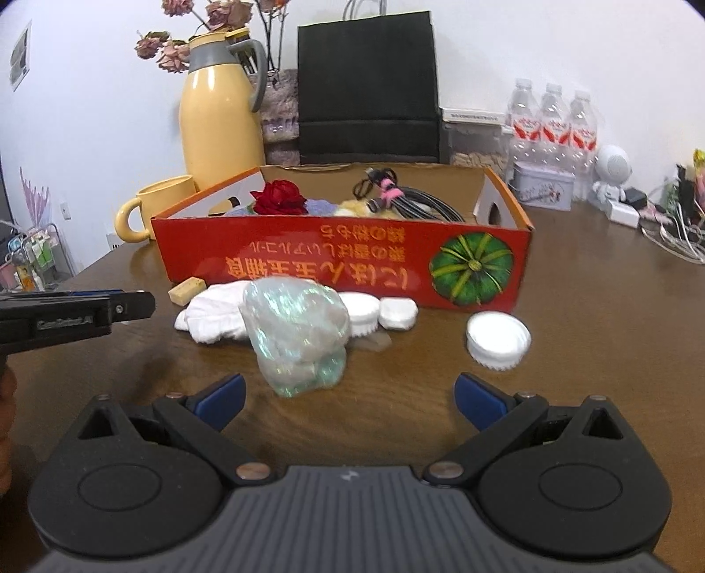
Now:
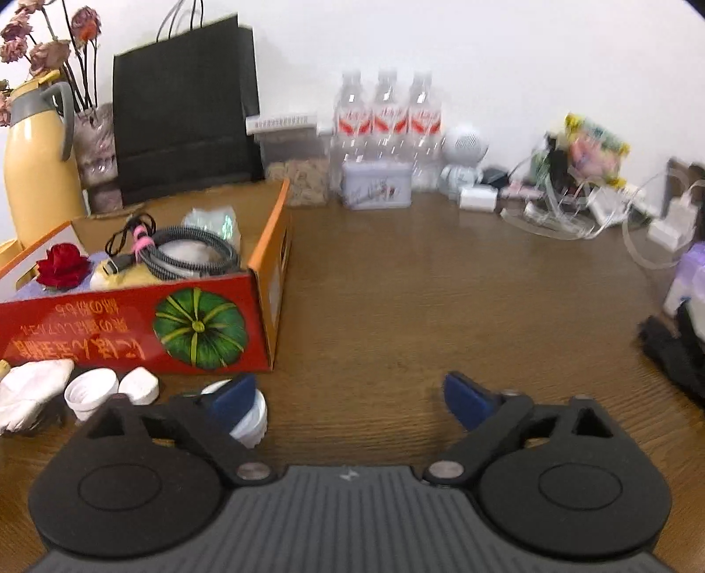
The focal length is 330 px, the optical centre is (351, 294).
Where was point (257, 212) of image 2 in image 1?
[459, 191]
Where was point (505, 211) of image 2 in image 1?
[644, 230]
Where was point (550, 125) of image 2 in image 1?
[680, 159]
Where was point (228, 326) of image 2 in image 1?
[499, 269]
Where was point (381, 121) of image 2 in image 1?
[548, 131]
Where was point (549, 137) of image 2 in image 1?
[679, 169]
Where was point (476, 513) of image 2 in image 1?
on the gripper
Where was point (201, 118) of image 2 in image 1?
[392, 99]
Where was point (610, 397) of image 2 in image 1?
out of view
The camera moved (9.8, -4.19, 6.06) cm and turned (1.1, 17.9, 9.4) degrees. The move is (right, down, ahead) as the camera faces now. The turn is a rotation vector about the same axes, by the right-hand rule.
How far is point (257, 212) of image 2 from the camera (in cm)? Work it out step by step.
In image 1: (459, 191)
Lens distortion: too large to triangulate
Estimated depth: about 36.6 cm
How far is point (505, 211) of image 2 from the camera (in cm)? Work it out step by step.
In image 1: (644, 230)
Lens distortion: too large to triangulate
Estimated depth: about 46.6 cm
